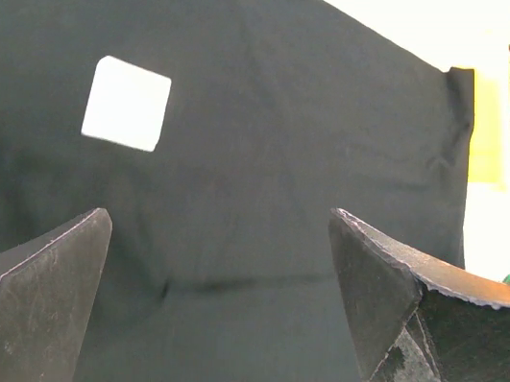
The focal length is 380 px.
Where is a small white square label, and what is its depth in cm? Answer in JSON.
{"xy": [128, 99], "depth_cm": 25.6}
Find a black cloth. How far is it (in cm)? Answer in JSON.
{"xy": [301, 115], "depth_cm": 33.7}
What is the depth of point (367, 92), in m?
0.387
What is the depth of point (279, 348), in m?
0.309
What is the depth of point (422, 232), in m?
0.423
